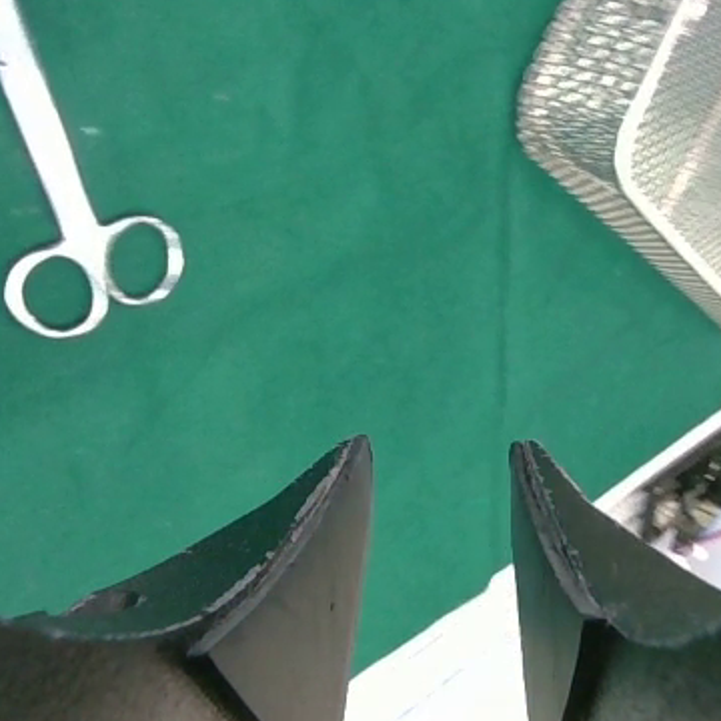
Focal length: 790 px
the scissors at <25, 75> sideways correction (mm; use signs: + is right): -122
the scissors at <25, 75> z distance from camera (mm): 218
